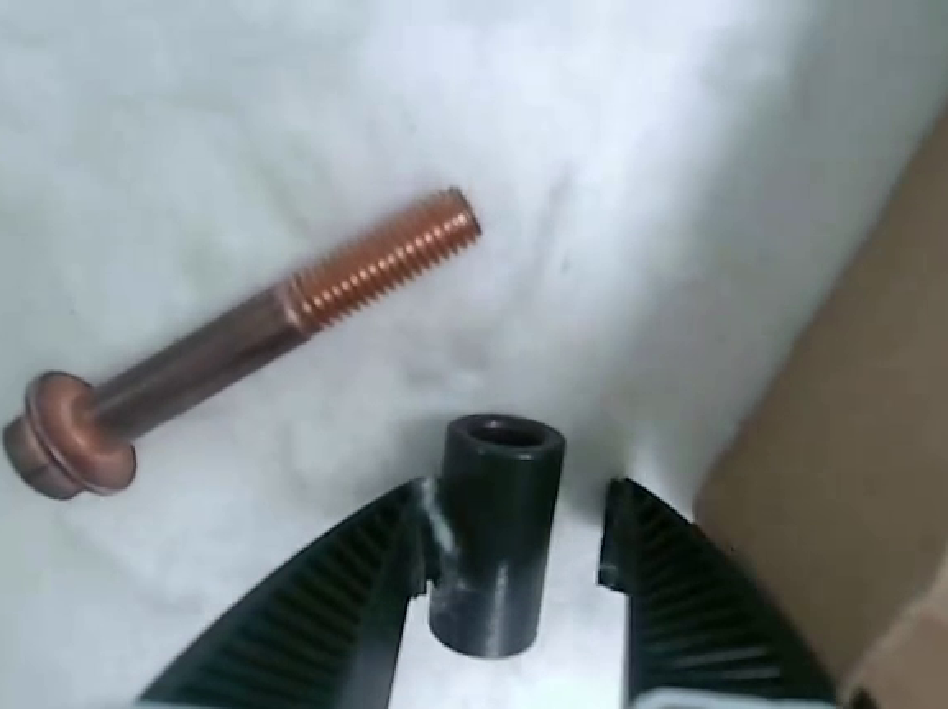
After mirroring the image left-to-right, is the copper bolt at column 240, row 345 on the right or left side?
right
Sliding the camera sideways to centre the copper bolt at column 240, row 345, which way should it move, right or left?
left
